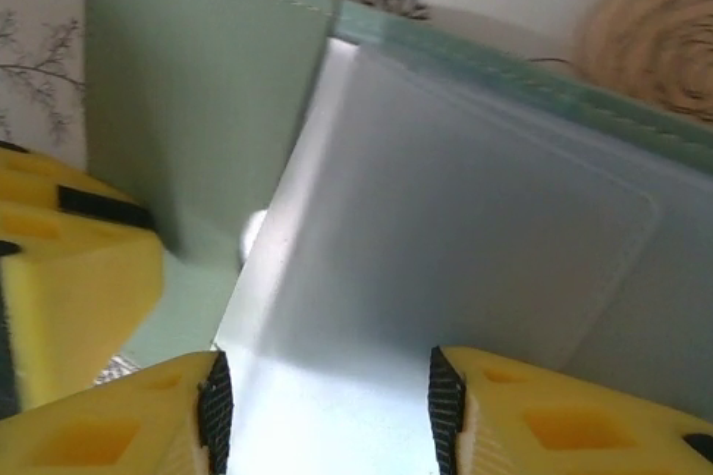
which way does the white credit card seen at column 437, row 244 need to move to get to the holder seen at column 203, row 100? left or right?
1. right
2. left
2.

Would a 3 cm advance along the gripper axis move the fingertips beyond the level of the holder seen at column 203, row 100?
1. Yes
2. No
2.

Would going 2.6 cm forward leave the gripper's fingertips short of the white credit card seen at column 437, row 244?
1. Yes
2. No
2.

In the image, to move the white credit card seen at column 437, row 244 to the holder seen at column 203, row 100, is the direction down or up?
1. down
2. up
2.

